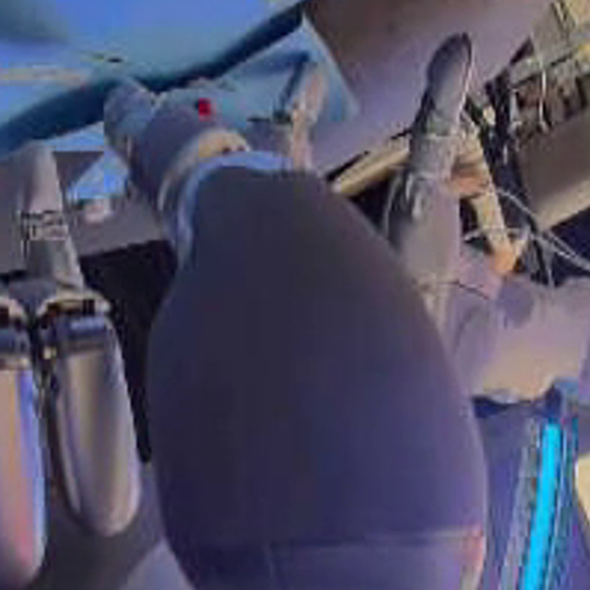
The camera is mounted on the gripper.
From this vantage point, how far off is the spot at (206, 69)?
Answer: 17.2 centimeters.
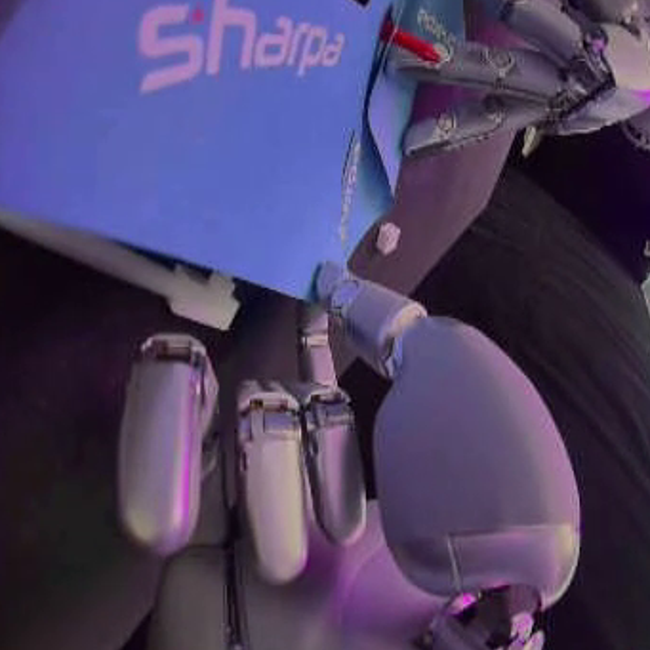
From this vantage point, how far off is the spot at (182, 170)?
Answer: 7.7 centimeters.
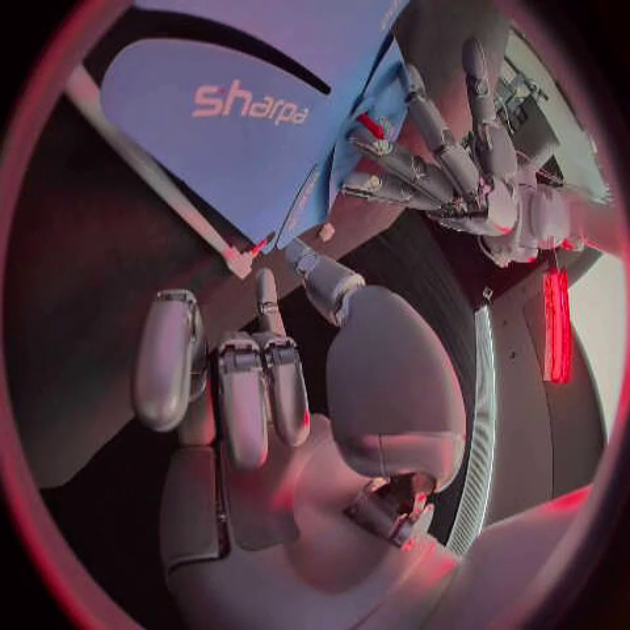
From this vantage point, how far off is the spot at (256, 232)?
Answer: 15.1 centimeters.
